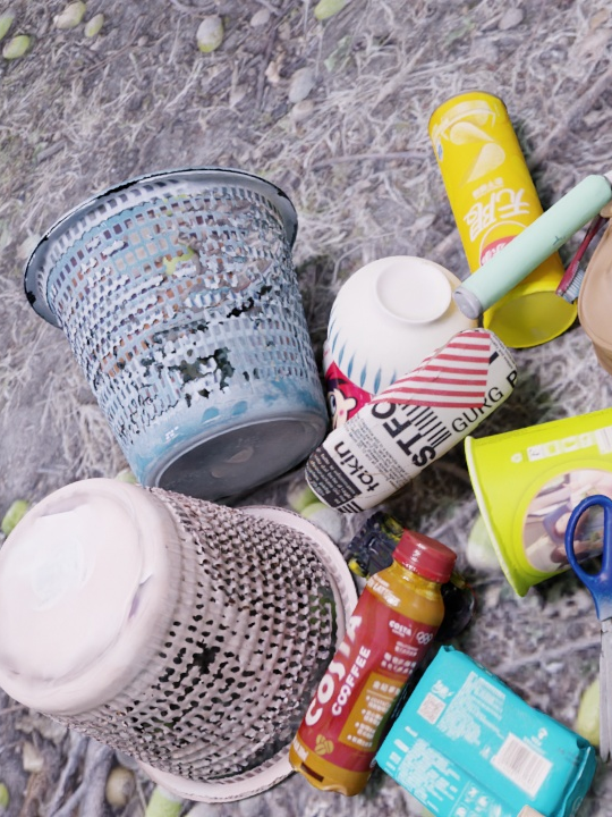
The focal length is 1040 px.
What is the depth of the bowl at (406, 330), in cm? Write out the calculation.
Edges: (324, 369), (456, 276)
Physical size across the view ≈ 12.1 cm
Size in the image = √((456 − 324)² + (369 − 276)²) = 161 px
Distance = focal length × physical size ÷ size in the image = 1040 × 12.1 ÷ 161 = 78.2 cm
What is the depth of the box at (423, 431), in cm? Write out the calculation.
Edges: (318, 497), (507, 347)
Physical size across the view ≈ 16.8 cm
Size in the image = √((507 − 318)² + (497 − 347)²) = 241 px
Distance = focal length × physical size ÷ size in the image = 1040 × 16.8 ÷ 241 = 72.5 cm
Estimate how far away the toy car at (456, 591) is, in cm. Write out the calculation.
Edges: (354, 534), (470, 626)
Physical size across the view ≈ 10.6 cm
Size in the image = √((470 − 354)² + (626 − 534)²) = 148 px
Distance = focal length × physical size ÷ size in the image = 1040 × 10.6 ÷ 148 = 74.5 cm
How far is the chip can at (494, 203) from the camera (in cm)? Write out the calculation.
Edges: (461, 94), (536, 346)
Physical size across the view ≈ 20.6 cm
Size in the image = √((536 − 461)² + (346 − 94)²) = 263 px
Distance = focal length × physical size ÷ size in the image = 1040 × 20.6 ÷ 263 = 81.5 cm
